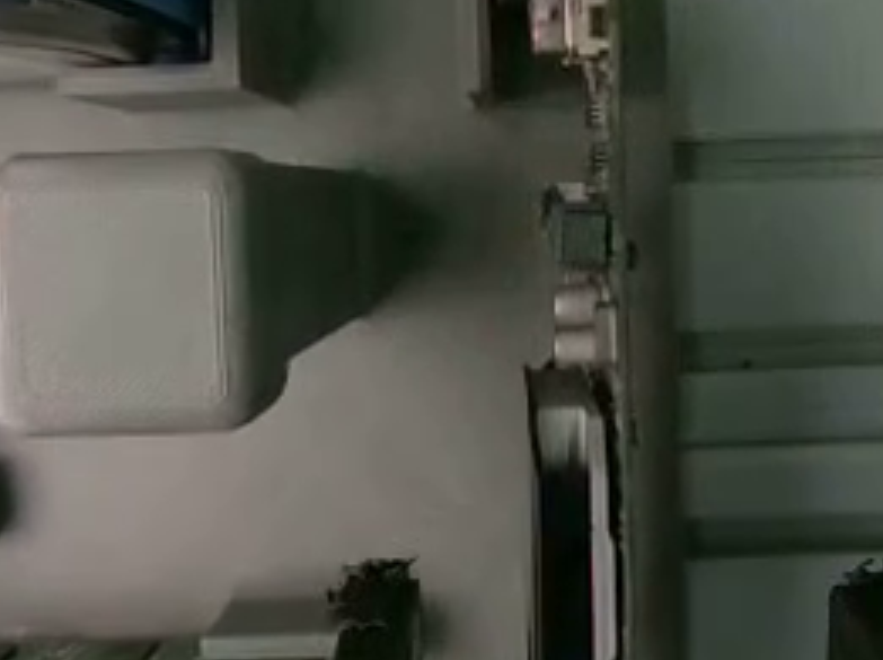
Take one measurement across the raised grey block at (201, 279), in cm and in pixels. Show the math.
Real size ≈ 2.8 cm
Edge pixels: (201, 150), (201, 431)
Apparent size = 431 - 150 = 281 px
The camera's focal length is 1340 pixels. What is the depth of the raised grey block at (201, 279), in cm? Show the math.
Distance = focal length · real size / apparent size = 1340 · 2.8 / 281 = 13.4 cm
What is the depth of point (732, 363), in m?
0.280
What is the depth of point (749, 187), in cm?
27.8
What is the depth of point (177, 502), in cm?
27.5
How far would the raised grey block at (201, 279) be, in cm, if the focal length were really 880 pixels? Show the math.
Distance = focal length · real size / apparent size = 880 · 2.8 / 281 = 8.8 cm
